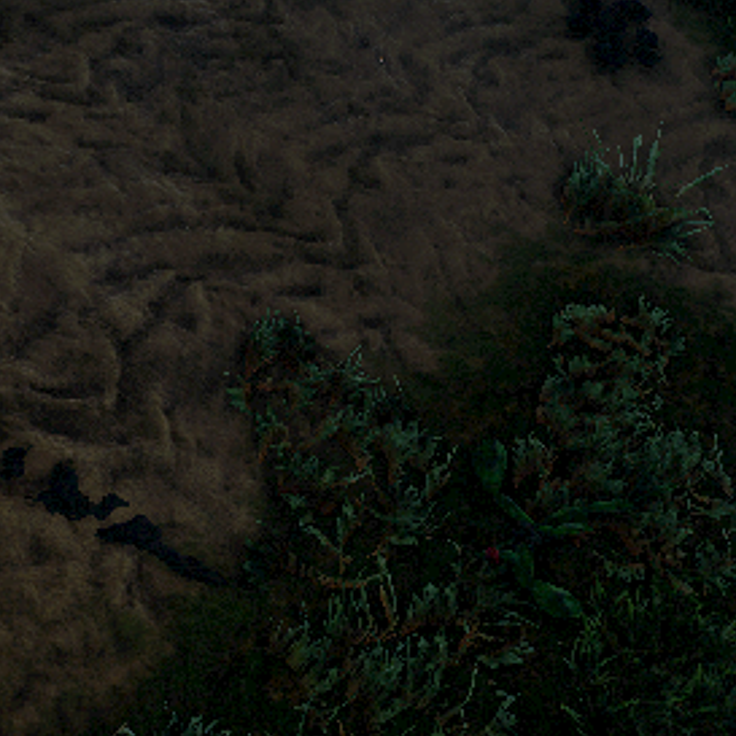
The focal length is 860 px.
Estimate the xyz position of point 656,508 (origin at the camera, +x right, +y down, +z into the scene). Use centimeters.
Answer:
(99, 48, 300)

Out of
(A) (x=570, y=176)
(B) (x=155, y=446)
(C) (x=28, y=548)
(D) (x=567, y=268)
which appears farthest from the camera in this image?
(A) (x=570, y=176)

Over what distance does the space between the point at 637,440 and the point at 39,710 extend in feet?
7.55

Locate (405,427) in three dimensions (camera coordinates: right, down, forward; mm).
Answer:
(128, 194, 2934)

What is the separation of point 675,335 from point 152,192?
226cm

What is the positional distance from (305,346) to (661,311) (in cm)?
163

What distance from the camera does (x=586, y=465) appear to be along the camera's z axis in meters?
3.06

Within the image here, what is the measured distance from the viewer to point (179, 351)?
2800 mm

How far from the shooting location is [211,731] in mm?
1763

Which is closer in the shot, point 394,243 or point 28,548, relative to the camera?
point 28,548

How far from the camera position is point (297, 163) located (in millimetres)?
3911

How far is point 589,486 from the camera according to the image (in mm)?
2953

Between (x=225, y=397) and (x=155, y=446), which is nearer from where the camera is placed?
(x=155, y=446)

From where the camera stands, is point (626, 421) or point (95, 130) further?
point (95, 130)

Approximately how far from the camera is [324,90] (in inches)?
173

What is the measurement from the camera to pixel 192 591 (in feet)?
7.01

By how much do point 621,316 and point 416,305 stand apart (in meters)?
0.95

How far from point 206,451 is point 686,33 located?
4.57 m

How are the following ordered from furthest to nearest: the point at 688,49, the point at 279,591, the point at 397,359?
the point at 688,49, the point at 397,359, the point at 279,591

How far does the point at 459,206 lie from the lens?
4.02 metres

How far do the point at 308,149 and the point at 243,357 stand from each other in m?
1.48

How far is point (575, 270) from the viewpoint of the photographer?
153 inches

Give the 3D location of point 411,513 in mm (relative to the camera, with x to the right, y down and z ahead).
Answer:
(128, 426, 2582)
